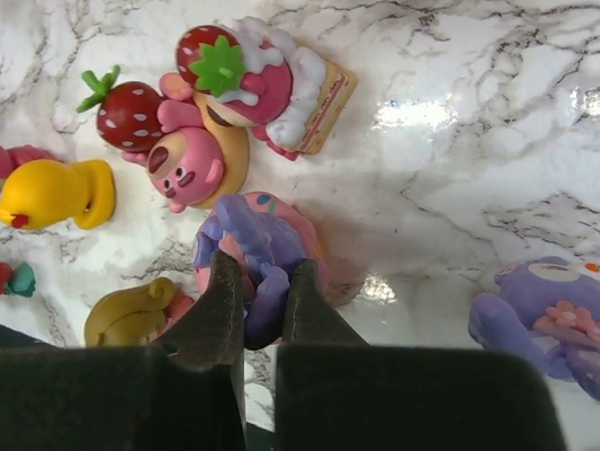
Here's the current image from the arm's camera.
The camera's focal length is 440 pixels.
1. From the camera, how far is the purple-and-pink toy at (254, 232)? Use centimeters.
around 12.0 centimetres
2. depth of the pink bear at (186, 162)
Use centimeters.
around 18.6 centimetres
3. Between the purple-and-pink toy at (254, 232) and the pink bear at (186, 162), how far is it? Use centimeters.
around 8.0 centimetres
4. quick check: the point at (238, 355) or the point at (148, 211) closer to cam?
the point at (238, 355)
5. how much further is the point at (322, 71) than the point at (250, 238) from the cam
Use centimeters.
around 4.0 centimetres
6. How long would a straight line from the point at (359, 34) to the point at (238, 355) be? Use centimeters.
around 14.9 centimetres
